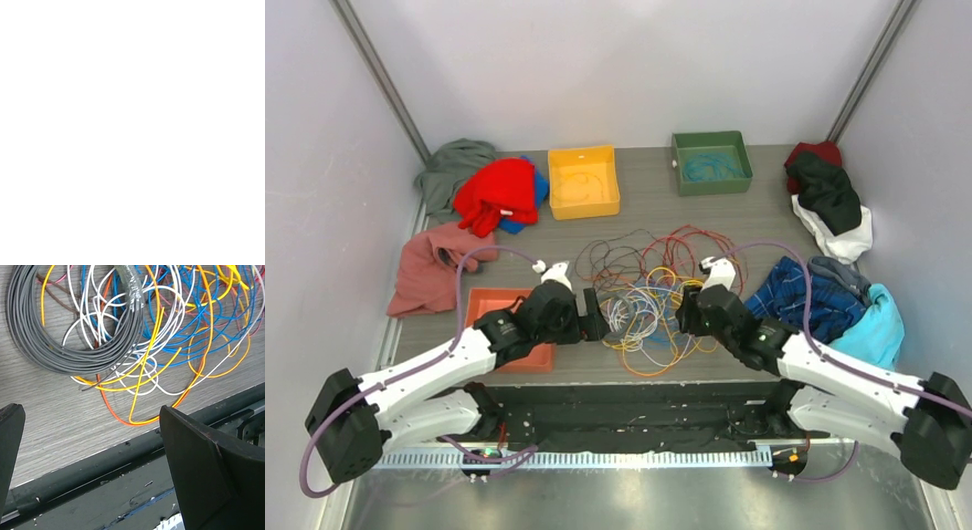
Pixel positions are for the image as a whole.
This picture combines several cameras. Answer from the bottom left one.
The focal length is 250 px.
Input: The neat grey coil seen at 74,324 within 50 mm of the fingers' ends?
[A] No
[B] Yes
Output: A
